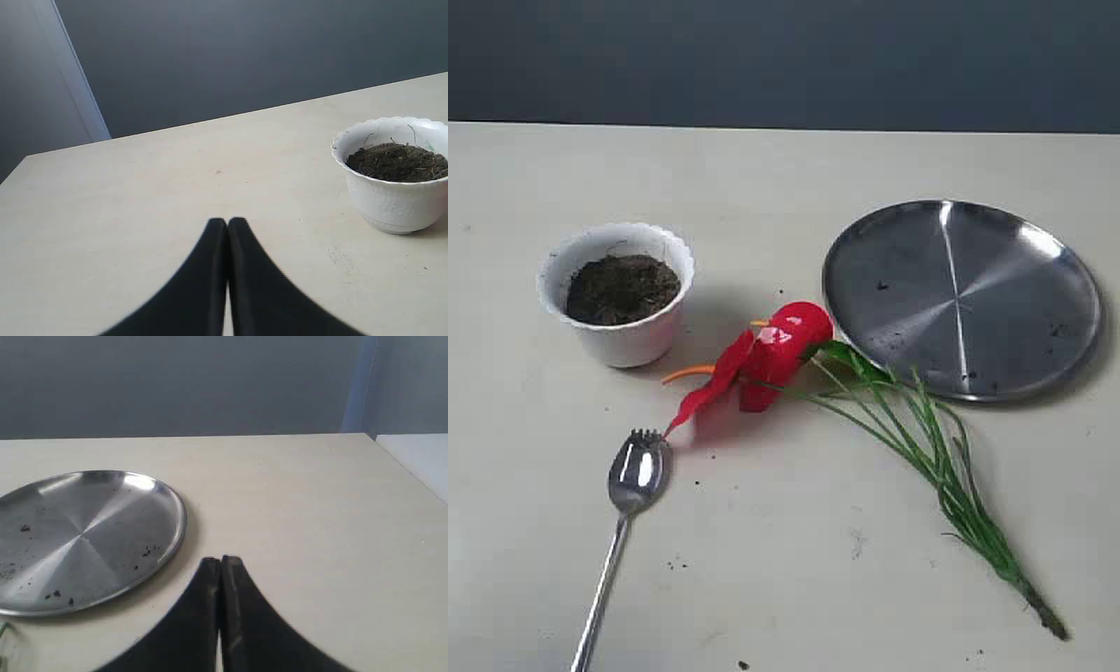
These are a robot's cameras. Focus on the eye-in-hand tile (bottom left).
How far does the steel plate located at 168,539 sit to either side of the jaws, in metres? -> 0.06 left
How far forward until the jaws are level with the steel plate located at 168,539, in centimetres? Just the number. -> 25
